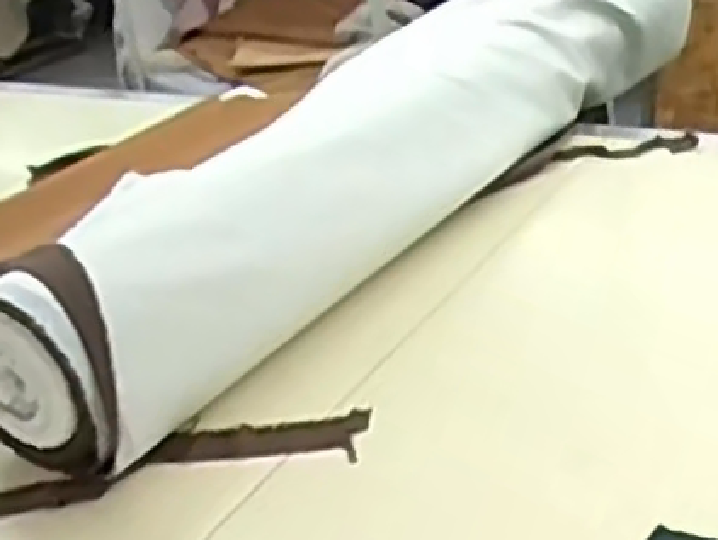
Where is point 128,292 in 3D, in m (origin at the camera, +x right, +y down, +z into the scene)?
(-0.214, 0.020, 1.045)

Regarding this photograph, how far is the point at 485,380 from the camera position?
3.632 ft

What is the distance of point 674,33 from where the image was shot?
6.851 feet

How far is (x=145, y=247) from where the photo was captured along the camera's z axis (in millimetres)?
1079

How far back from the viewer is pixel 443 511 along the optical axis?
3.065 feet

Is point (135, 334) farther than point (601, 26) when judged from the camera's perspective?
No

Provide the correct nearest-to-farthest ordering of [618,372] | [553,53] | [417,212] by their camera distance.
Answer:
[618,372], [417,212], [553,53]

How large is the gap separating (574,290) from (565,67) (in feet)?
1.782

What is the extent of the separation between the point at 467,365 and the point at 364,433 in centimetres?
14.2

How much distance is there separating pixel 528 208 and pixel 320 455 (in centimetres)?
55.2

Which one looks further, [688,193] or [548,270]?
[688,193]

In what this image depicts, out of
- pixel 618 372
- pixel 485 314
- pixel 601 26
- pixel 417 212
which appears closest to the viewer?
pixel 618 372

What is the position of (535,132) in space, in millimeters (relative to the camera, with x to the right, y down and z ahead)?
(251, -197, 1576)

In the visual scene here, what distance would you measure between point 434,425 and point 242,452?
0.184 metres

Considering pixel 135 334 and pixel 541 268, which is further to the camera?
pixel 541 268

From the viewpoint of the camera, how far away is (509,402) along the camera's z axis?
107.2 centimetres

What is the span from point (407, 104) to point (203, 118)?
0.686m

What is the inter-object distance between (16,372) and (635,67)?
4.407 ft

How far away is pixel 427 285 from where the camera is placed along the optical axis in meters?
1.259

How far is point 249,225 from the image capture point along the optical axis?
44.85 inches

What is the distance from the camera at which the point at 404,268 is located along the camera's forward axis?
129.6cm

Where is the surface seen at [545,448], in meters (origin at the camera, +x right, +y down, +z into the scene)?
(0.168, 0.161, 0.999)

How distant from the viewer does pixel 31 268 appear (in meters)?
1.084
